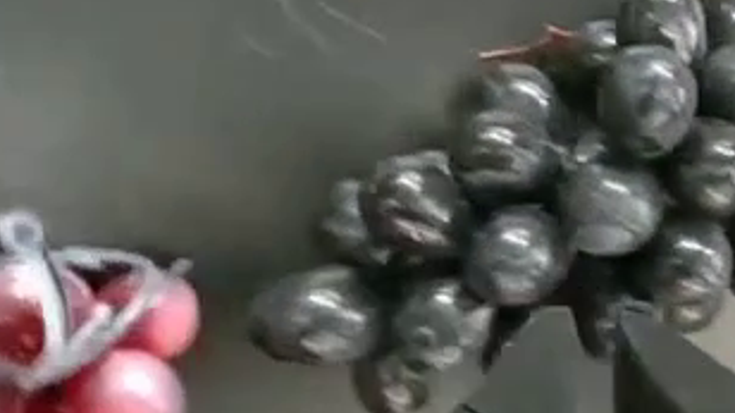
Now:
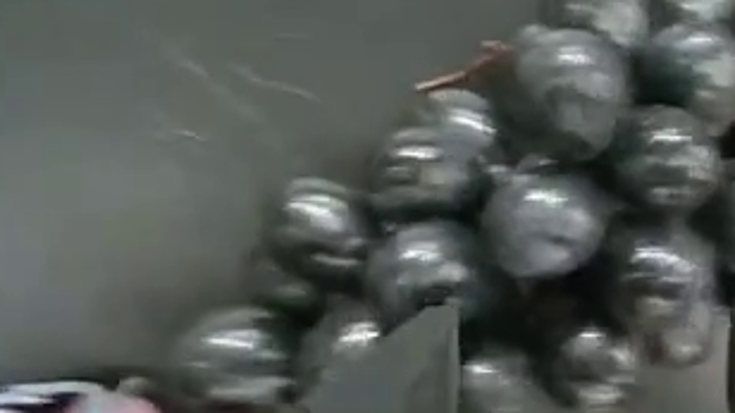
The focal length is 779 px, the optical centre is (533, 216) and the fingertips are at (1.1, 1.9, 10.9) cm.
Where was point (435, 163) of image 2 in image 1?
[519, 148]
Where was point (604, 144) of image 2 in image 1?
[670, 148]
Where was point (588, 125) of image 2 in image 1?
[664, 132]
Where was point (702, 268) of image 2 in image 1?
[724, 256]
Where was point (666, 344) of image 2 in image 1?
[679, 312]
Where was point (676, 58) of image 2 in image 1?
[732, 77]
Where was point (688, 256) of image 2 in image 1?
[717, 247]
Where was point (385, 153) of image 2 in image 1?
[473, 132]
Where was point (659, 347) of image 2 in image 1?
[673, 313]
